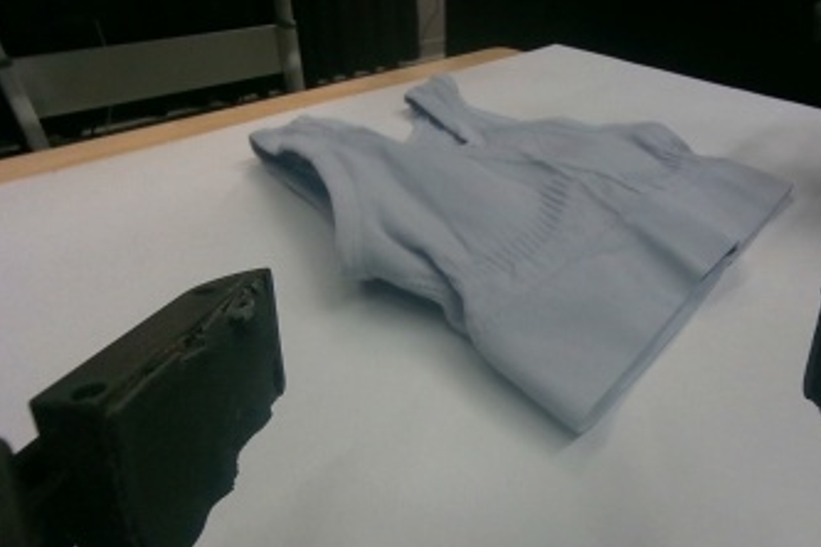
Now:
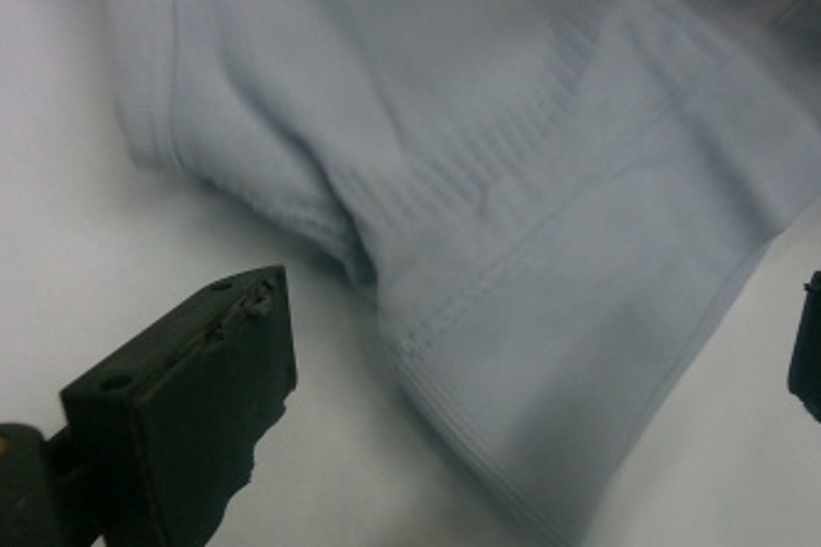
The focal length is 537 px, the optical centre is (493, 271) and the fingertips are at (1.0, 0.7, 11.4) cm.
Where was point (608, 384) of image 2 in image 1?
[600, 354]
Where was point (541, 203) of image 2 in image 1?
[546, 270]
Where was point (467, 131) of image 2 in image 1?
[501, 242]
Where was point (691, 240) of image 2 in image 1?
[646, 288]
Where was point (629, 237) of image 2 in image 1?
[603, 285]
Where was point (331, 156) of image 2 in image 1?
[435, 252]
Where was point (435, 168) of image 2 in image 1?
[486, 258]
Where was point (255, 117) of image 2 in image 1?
[397, 244]
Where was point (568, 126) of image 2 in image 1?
[557, 236]
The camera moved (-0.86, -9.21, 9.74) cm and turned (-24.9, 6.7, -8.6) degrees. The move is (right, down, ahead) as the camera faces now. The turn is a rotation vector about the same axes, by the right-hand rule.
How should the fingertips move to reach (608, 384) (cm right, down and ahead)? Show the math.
In image 1: (600, 354)
Lens distortion: small
With the camera's turn undone = (600, 354) rotated by (24.9, -6.7, 8.6) degrees = (541, 128)
Disparity in y = 128 - 384 = -256 px
Pixels from centre = 128 - 271 = -143 px
Depth = (focal length × move down - pixels from centre × move ahead) / disparity = (537 × (-9.21) - (-143) × 9.74) / (-256) = (-4945.77 - (-1392.82)) / (-256) = -3552.95 / (-256) = 13.9 cm
Right of the camera = (x - centre x) × depth / focal length = (608 - 493) × 13.9 / 537 = 3.0 cm
Down from the camera = (y - centre y) × depth / focal length = (384 - 271) × 13.9 / 537 = 2.9 cm
Offset = (right, down, depth) - fingertips = (3.0, 2.9, 13.9) - (1.0, 0.7, 11.4) = (2.0, 2.2, 2.5) cm
Would the fingertips close on that exact spot? no
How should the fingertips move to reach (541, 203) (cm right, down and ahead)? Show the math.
In image 1: (546, 270)
Lens distortion: small
With the camera's turn undone = (546, 270) rotated by (24.9, -6.7, 8.6) degrees = (503, 26)
Disparity in y = 26 - 203 = -177 px
Pixels from centre = 26 - 271 = -245 px
Depth = (focal length × move down - pixels from centre × move ahead) / disparity = (537 × (-9.21) - (-245) × 9.74) / (-177) = (-4945.77 - (-2386.3)) / (-177) = -2559.47 / (-177) = 14.5 cm
Right of the camera = (x - centre x) × depth / focal length = (541 - 493) × 14.5 / 537 = 1.3 cm
Down from the camera = (y - centre y) × depth / focal length = (203 - 271) × 14.5 / 537 = -1.8 cm
Offset = (right, down, depth) - fingertips = (1.3, -1.8, 14.5) - (1.0, 0.7, 11.4) = (0.3, -2.5, 3.1) cm
Would the fingertips close on that exact spot? no
